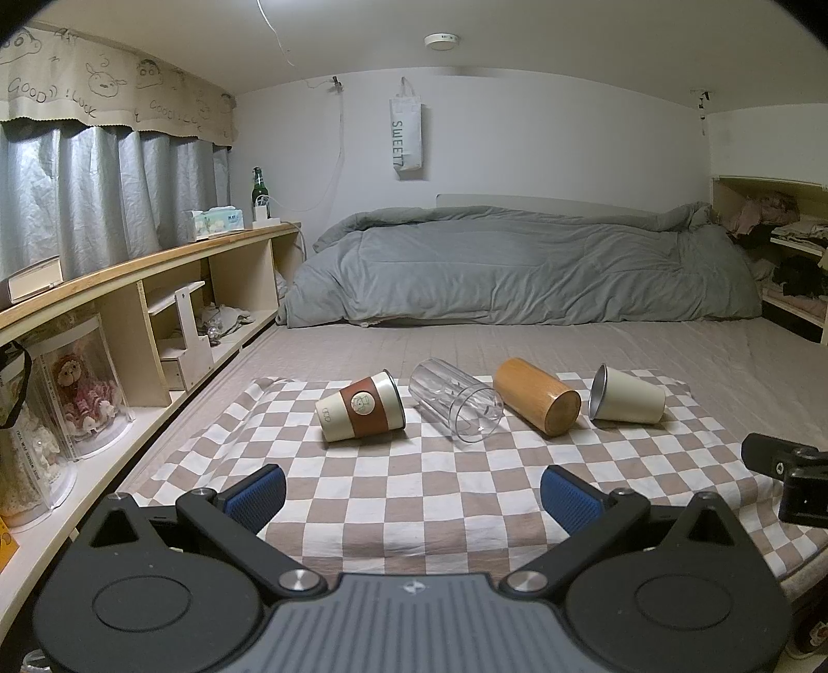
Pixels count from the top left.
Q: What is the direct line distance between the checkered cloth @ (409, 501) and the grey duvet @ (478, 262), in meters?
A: 0.978 m.
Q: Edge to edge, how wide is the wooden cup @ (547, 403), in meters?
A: 0.069 m.
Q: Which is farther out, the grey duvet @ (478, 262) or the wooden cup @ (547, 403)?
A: The grey duvet.
